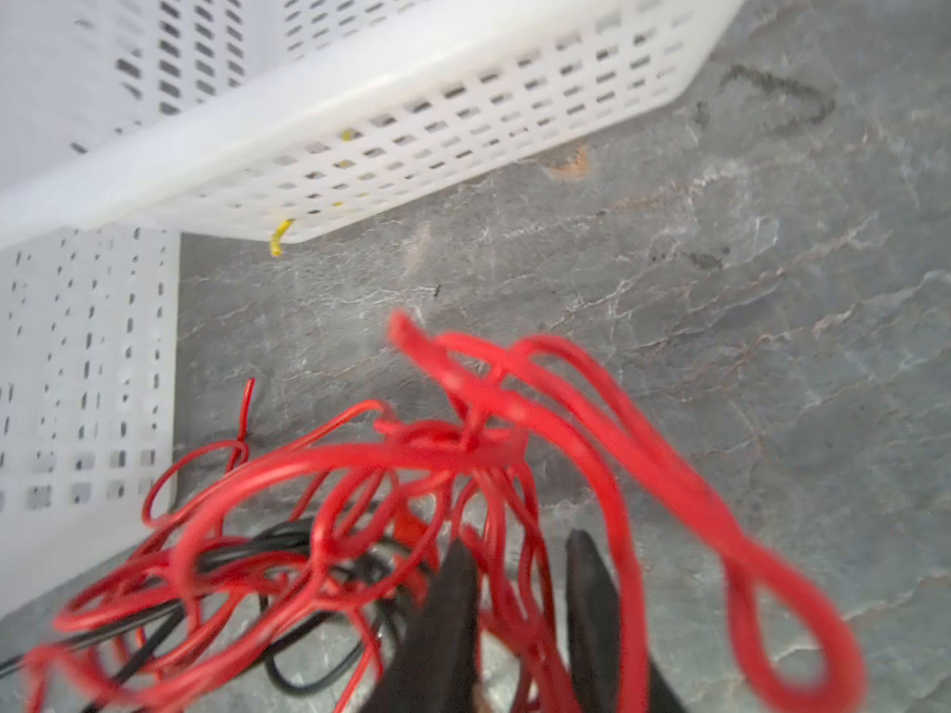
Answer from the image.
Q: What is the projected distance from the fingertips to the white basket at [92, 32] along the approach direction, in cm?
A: Around 12.9 cm
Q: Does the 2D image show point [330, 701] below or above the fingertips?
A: Below
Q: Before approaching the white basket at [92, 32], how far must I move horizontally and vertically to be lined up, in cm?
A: 15.7 cm left / 9.9 cm up
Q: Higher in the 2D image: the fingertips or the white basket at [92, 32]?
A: The white basket at [92, 32]
